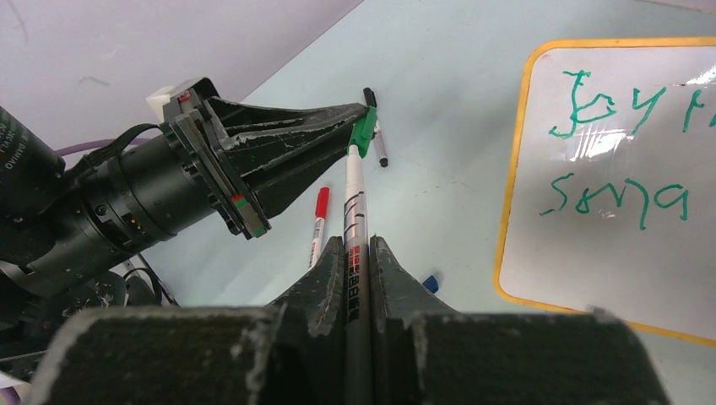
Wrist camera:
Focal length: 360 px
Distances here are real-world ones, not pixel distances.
- Measure how far the spot at (338, 256) and the spot at (145, 198) are from each other.
- 5.4 inches
- From the camera, how far is the spot at (119, 215)?
- 7.6 inches
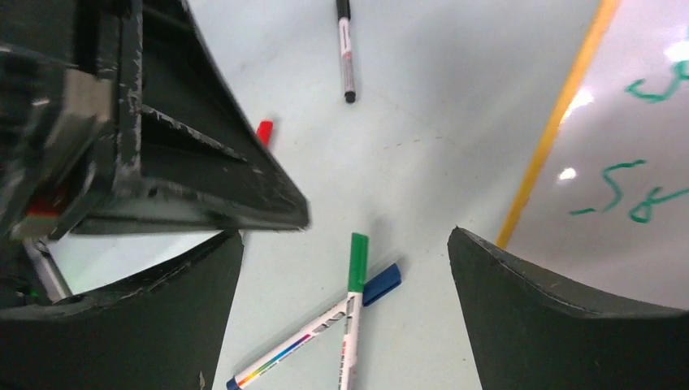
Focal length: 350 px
- Measure how far the spot at (578, 69) and the spot at (275, 93) are from each other.
- 9.9 inches
- From the camera, how far is the spot at (639, 161)?
- 6.3 inches
